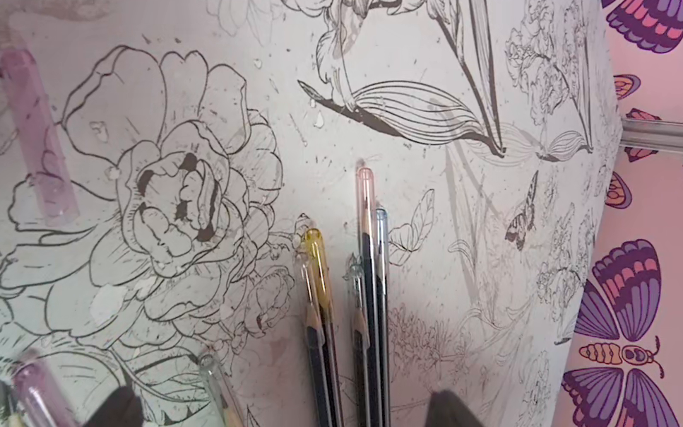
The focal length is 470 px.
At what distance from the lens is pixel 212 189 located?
0.184 meters

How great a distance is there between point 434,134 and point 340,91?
10.8 centimetres

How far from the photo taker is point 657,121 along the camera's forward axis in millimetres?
840

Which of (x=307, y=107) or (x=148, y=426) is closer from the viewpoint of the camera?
(x=148, y=426)

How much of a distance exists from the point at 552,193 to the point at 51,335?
53.9cm

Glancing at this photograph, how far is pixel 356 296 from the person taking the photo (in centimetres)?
28.3

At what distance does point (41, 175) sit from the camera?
0.129m

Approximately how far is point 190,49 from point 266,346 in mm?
133

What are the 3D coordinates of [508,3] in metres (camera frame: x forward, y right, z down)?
(0.384, 0.133, -0.160)

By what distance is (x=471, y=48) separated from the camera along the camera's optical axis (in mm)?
343

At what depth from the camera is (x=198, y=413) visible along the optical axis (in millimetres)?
204

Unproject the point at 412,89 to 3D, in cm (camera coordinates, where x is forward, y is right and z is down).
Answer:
(29.0, 4.2, -7.2)

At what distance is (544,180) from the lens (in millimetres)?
538

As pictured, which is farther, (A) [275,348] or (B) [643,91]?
(B) [643,91]

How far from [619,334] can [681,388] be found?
0.089m

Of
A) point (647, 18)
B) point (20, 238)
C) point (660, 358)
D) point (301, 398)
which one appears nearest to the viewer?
point (20, 238)

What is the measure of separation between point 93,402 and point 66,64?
0.351 ft

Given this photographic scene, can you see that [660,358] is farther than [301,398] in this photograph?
Yes

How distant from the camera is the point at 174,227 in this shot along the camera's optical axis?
17.4 cm

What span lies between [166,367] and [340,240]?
109 mm

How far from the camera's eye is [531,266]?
55.3 cm

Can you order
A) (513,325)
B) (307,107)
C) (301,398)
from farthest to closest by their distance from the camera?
(513,325), (301,398), (307,107)

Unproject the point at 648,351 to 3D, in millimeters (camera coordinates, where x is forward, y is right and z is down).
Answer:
(779, 439, 179)
